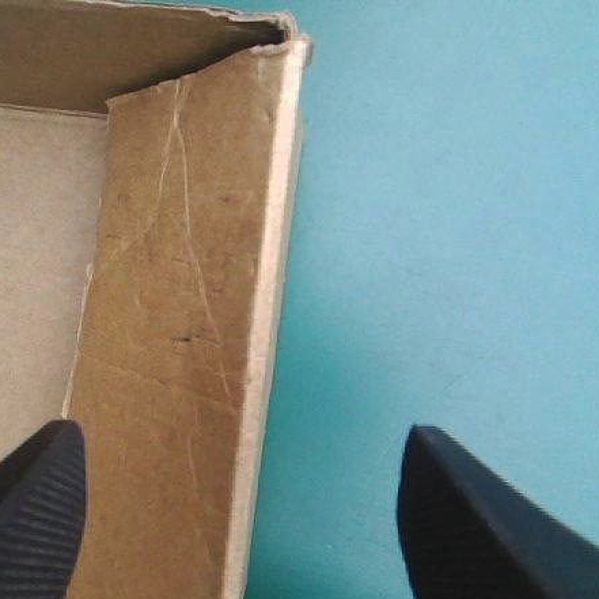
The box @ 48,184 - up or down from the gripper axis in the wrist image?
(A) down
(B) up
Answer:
(B) up
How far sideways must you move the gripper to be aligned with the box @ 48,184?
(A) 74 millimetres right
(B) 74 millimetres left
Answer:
(B) 74 millimetres left
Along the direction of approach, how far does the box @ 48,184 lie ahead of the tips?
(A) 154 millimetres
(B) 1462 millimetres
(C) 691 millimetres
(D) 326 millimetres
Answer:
(A) 154 millimetres
